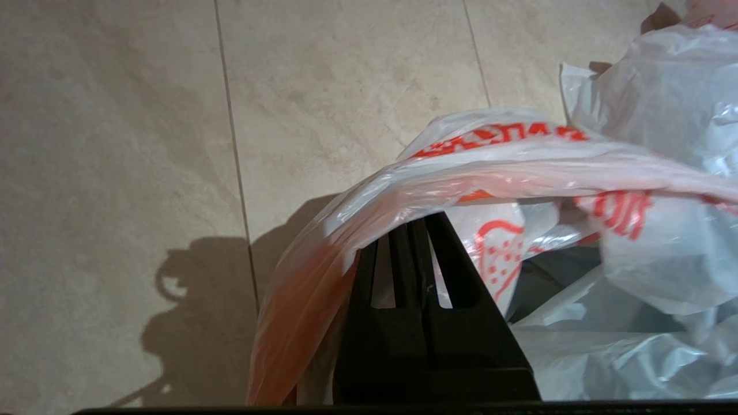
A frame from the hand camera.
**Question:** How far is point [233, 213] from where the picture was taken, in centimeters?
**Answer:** 37.6

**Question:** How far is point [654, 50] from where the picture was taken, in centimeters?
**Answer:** 41.3

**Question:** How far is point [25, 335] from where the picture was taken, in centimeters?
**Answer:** 32.2

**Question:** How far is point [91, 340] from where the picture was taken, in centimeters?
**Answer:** 33.2

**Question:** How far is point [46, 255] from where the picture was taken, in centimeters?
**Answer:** 33.5

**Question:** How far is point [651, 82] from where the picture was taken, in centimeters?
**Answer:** 38.1

